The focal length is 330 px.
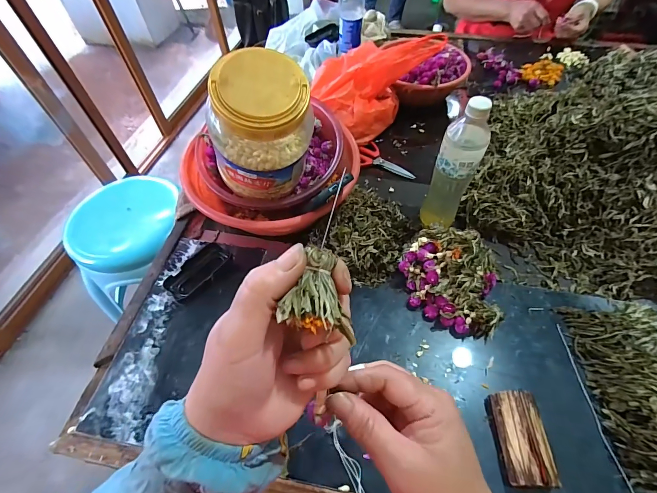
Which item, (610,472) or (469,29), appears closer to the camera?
(610,472)

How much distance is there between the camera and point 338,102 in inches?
27.43

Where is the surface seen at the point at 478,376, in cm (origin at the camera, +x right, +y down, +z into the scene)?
(20.4, 17.7, 45.4)

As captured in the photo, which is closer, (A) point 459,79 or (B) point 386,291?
(B) point 386,291

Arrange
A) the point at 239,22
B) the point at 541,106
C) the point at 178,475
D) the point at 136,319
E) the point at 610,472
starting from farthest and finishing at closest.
1. the point at 239,22
2. the point at 541,106
3. the point at 136,319
4. the point at 610,472
5. the point at 178,475

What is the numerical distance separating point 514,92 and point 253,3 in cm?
199.4

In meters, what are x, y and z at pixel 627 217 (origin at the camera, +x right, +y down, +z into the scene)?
(0.468, -0.046, 0.521)

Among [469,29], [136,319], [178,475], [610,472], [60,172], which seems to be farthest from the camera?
[60,172]

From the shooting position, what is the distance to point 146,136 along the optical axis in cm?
181.3

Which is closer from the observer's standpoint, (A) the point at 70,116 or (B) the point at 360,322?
(B) the point at 360,322

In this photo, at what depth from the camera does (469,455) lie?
0.216 m

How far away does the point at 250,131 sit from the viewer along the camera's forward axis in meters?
0.395

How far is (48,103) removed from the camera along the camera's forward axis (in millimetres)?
1277

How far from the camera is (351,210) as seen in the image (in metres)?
0.561

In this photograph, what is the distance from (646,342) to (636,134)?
0.312 m

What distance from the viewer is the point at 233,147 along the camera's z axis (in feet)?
1.510

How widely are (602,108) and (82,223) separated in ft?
3.699

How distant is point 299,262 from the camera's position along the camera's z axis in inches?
7.25

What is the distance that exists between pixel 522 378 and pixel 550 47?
0.975 metres

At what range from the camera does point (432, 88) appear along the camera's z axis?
0.743 meters

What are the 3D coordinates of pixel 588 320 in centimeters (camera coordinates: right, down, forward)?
(37.1, 10.6, 47.6)

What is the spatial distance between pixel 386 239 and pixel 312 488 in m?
0.339

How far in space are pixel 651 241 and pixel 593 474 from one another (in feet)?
1.139
